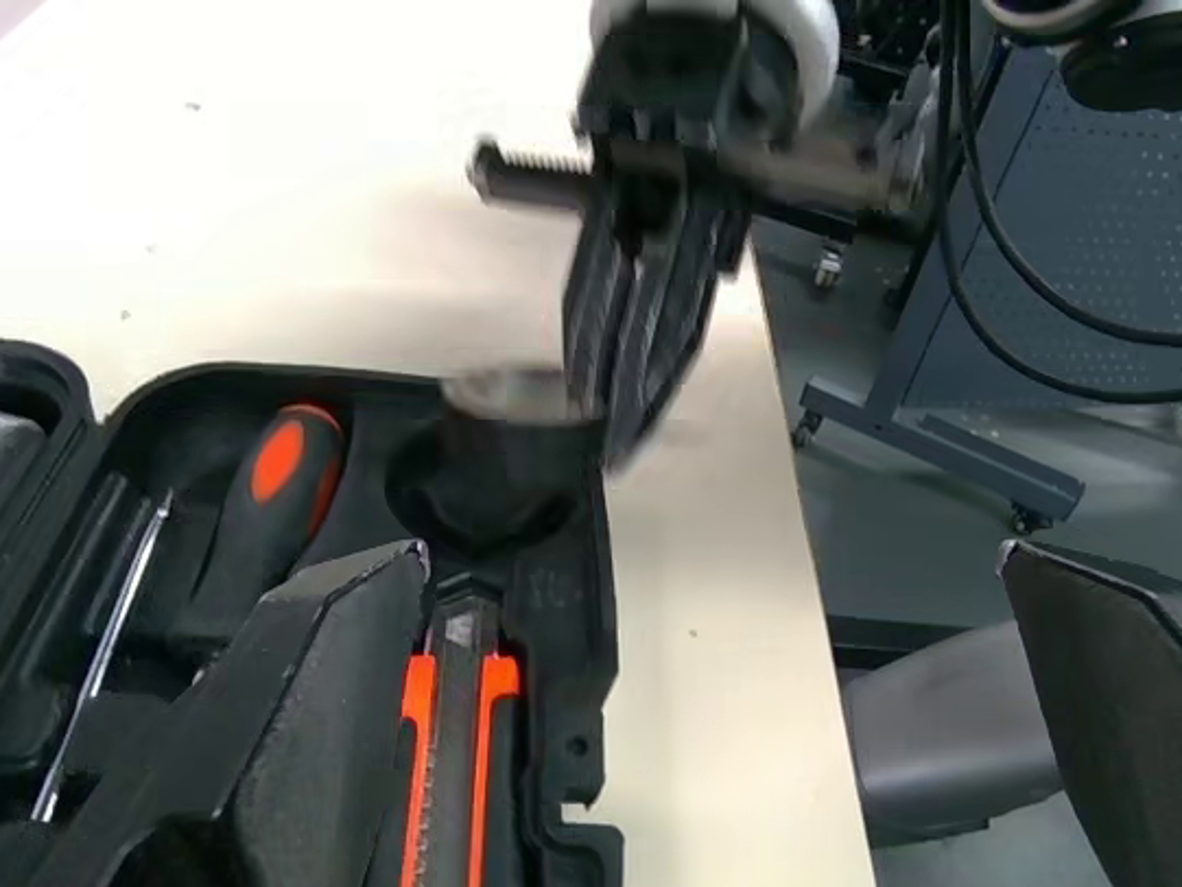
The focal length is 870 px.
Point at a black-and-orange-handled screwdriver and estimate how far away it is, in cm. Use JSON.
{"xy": [280, 497], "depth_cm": 23.3}
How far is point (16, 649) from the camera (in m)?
0.196
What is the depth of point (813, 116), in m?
0.233
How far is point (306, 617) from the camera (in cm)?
7.5
